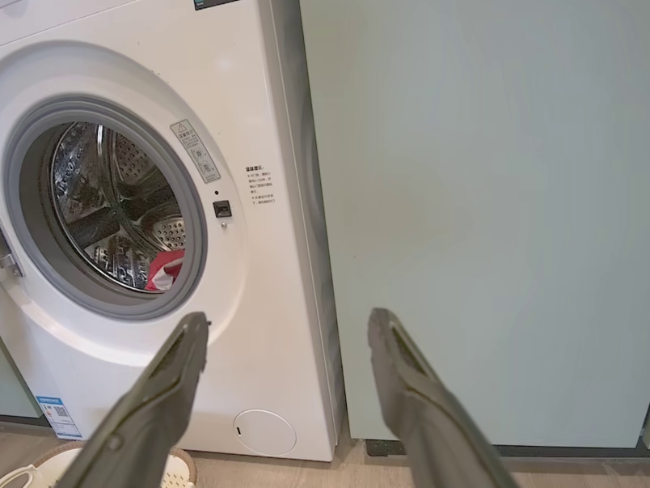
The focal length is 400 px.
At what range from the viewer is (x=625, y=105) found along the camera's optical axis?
42.1 centimetres

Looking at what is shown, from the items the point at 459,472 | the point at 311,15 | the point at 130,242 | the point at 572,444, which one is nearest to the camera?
the point at 459,472

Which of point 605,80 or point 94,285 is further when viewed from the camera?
point 94,285

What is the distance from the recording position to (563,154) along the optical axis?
0.444 m

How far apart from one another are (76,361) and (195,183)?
42.5cm

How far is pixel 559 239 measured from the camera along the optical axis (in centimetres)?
47.9

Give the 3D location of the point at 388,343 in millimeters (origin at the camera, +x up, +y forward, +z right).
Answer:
(-23, 91, 14)

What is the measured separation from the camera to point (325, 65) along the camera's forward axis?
0.430 meters

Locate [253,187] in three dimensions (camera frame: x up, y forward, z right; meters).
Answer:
(0.069, 0.482, -0.088)

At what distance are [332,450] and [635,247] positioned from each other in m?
0.519

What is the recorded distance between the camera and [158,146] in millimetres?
492

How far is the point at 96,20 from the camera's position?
430 millimetres

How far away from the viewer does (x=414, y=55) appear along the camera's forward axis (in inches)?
16.54

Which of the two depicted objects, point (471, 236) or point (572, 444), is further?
point (572, 444)

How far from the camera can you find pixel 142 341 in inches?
24.98

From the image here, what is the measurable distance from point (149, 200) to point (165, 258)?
0.660ft

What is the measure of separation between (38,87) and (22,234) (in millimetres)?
239

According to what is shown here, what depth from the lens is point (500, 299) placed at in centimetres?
51.5

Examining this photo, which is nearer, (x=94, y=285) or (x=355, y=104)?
(x=355, y=104)

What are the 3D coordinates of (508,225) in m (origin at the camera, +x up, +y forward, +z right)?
(0.020, 0.478, 0.212)

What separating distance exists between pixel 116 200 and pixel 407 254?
691 millimetres

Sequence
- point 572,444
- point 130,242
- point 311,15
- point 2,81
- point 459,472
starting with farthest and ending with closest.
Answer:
point 130,242
point 572,444
point 2,81
point 311,15
point 459,472

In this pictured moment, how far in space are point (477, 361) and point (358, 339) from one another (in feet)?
0.533
